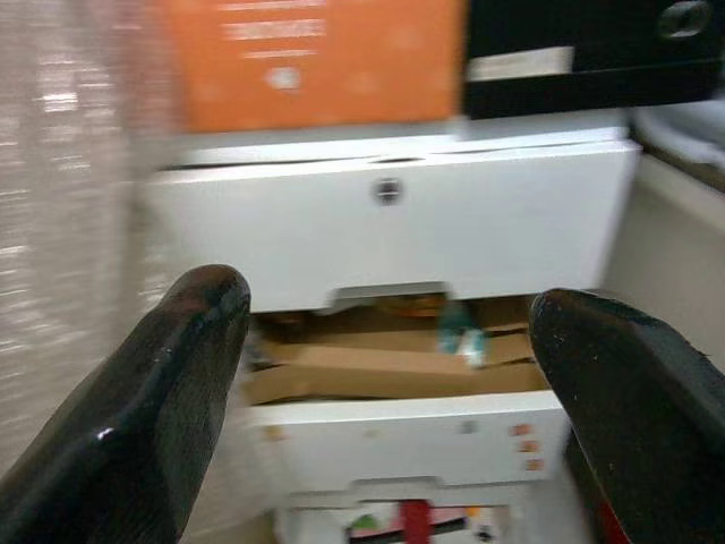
The point at column 146, row 25 is how far from the point at column 374, row 99 in cm? Answer: 17.1 centimeters
Please tell me the depth of the point at column 374, row 99 as seen from the camera. Answer in cm. Answer: 36.2 centimeters
What's the distance to the point at column 366, row 47 from the camera position in cm? Answer: 34.1 centimeters
Please determine how far apart the point at column 177, row 99 and the point at column 252, row 134 are. Answer in cm. Answer: 6.2 centimeters
What's the depth to the point at column 146, row 25 in cm? Answer: 32.7 centimeters
At what distance from the camera does the point at column 177, row 99 appear in cm? Answer: 36.1 centimeters
Which is the far one, the point at column 438, row 68 or the point at column 697, row 121? Answer: the point at column 697, row 121
